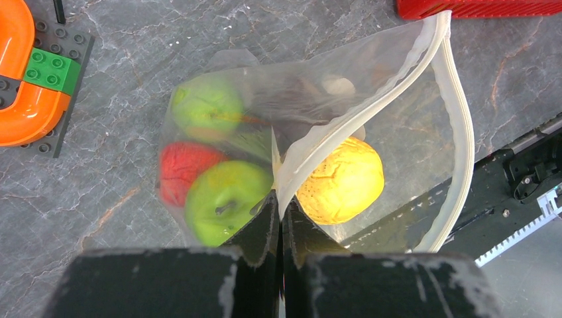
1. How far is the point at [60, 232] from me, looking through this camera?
11 inches
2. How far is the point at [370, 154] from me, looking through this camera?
8 inches
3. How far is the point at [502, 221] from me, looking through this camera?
16 inches
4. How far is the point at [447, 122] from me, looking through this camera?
15 inches
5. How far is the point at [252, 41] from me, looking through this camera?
13 inches
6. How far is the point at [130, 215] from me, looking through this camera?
12 inches
